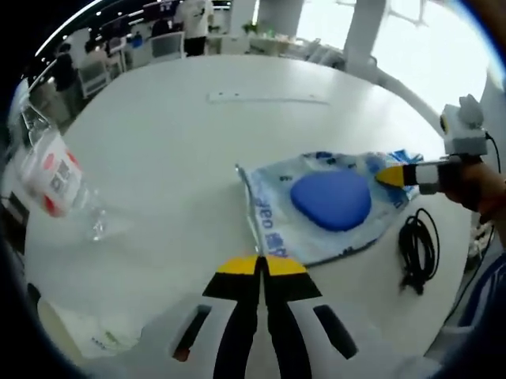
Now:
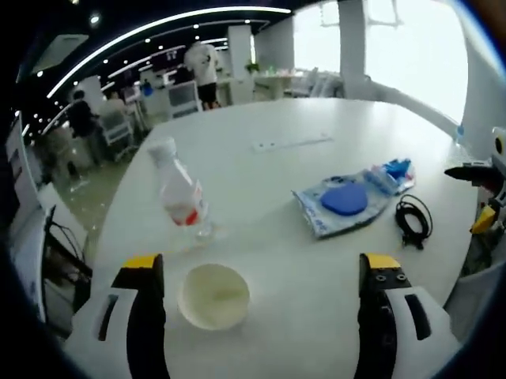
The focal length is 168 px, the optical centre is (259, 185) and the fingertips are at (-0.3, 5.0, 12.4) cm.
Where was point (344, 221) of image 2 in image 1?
[325, 242]
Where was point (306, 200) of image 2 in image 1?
[261, 189]
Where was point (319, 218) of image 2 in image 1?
[277, 230]
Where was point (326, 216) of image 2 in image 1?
[292, 228]
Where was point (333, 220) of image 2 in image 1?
[304, 238]
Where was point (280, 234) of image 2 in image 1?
[206, 242]
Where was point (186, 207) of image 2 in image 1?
[33, 187]
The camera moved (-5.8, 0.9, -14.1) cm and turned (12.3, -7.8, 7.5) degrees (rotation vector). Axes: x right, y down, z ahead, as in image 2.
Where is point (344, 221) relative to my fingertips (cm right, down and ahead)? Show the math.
In image 1: (325, 242)
Lens distortion: large, but it has little effect on this depth
Corrected for the turn = (325, 242) rotated by (-12.3, 7.8, -7.5) degrees = (373, 279)
Disparity in y = 279 - 221 = 58 px
Pixels from centre = 279 - 185 = 94 px
Depth = (focal length * move down - pixels from centre * move ahead) / disparity = (168 * 0.9 - 94 * (-14.1)) / 58 = (151.2 - (-1325.4)) / 58 = 1476.6 / 58 = 25.5 cm
Right of the camera ~ 14.4 cm
Down from the camera ~ 6.2 cm
Offset = (right, down, depth) - fingertips = (14.4, 6.2, 25.5) - (-0.3, 5.0, 12.4) = (14.7, 1.2, 13.1) cm
Is that point where the fingertips would close? no
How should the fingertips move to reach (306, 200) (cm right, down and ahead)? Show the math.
In image 1: (261, 189)
Lens distortion: small
Corrected for the turn = (261, 189) rotated by (-12.3, 7.8, -7.5) degrees = (287, 224)
Disparity in y = 224 - 200 = 24 px
Pixels from centre = 224 - 185 = 39 px
Depth = (focal length * move down - pixels from centre * move ahead) / disparity = (168 * 0.9 - 39 * (-14.1)) / 24 = (151.2 - (-549.9)) / 24 = 701.1 / 24 = 29.2 cm
Right of the camera ~ 8.4 cm
Down from the camera ~ 2.9 cm
Offset = (right, down, depth) - fingertips = (8.4, 2.9, 29.2) - (-0.3, 5.0, 12.4) = (8.7, -2.1, 16.8) cm
Is that point where the fingertips would close? no
